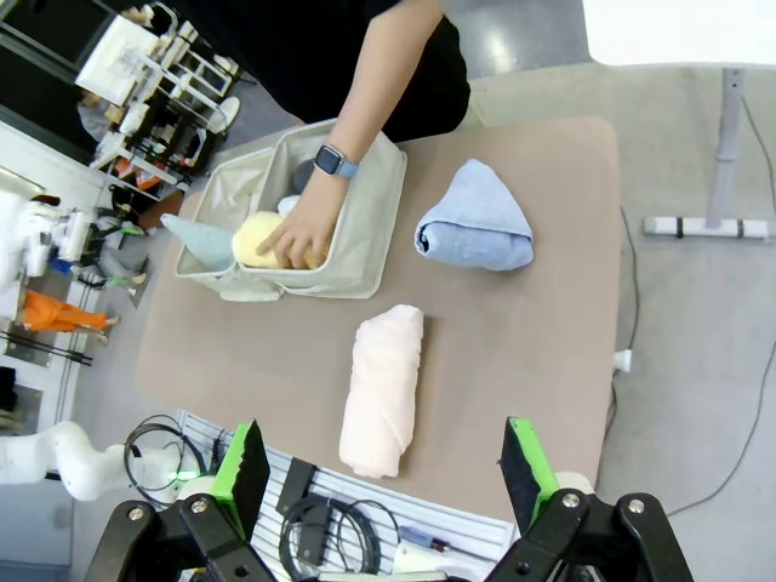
What's the length of the vector from the white towel at pixel (378, 424) to the light blue cone-folded terry towel at pixel (478, 227)? Answer: approximately 285 mm
width of the white towel at pixel (378, 424)? Answer: approximately 89 mm
Please report the distance between the lens and the white towel at pixel (378, 424). Answer: approximately 570 mm
